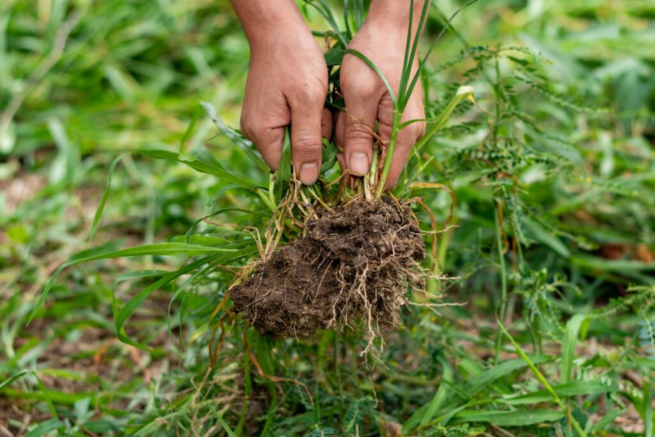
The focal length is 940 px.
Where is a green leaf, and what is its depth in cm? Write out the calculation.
Position in the image: (129, 252)
Endpoints: (41, 294), (231, 248)
Size in pixels = √((231 − 41)² + (294 − 248)²) = 195 px
Physical size ≈ 16.7 cm
Depth = focal length × physical size / size in pixels = 940 × 16.7 / 195 = 80.5 cm
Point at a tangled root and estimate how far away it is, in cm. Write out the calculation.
Position in the image: (337, 273)
Endpoints: (244, 317), (419, 234)
Size in pixels = √((419 − 244)² + (317 − 234)²) = 194 px
Physical size ≈ 16.6 cm
Depth = focal length × physical size / size in pixels = 940 × 16.6 / 194 = 80.4 cm
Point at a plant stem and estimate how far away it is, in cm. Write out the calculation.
Position in the image: (502, 278)
Endpoints: (497, 200), (498, 360)
Size in pixels = √((498 − 497)² + (360 − 200)²) = 160 px
Physical size ≈ 15.6 cm
Depth = focal length × physical size / size in pixels = 940 × 15.6 / 160 = 91.7 cm
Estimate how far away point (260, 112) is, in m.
0.81
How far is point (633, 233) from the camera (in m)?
1.20
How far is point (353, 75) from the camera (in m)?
0.81
